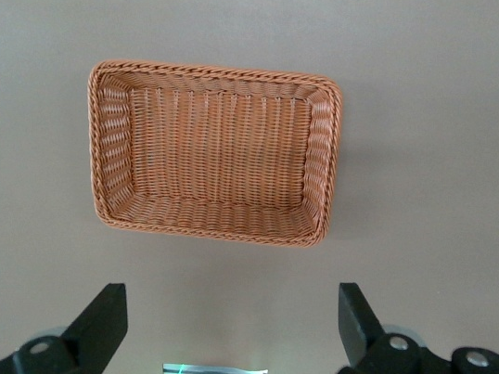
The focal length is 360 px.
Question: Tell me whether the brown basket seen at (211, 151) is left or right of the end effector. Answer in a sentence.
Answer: In the photo, the brown basket seen at (211, 151) is found to the left of the gripper.

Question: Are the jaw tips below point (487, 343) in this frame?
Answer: No.

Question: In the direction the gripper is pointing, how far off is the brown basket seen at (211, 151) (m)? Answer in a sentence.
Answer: Looking down the gripper's axis, the fingertips are behind the brown basket seen at (211, 151) by 0.394m.

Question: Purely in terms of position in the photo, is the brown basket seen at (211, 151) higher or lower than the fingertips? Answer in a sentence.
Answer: In the photo, the brown basket seen at (211, 151) appears higher than the fingertips.

